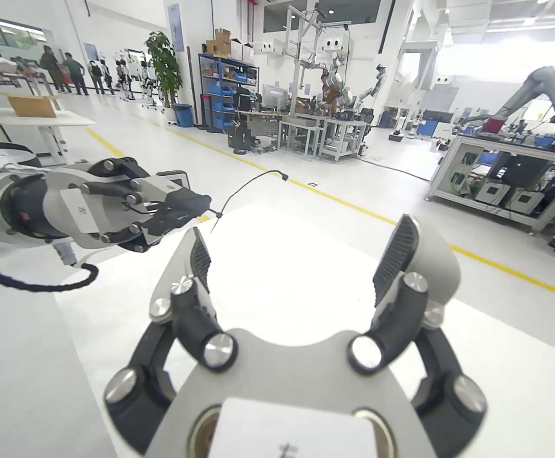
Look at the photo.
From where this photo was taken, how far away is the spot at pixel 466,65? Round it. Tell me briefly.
Estimated at 4.9 metres.

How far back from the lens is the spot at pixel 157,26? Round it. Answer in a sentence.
The depth is 5.3 metres.

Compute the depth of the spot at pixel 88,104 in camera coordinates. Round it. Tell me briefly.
Looks like 4.8 metres.

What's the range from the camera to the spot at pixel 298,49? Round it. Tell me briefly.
Somewhere near 3.8 metres.

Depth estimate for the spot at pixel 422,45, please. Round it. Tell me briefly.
About 4.9 metres.

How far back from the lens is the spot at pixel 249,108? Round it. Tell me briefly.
Estimated at 4.1 metres.

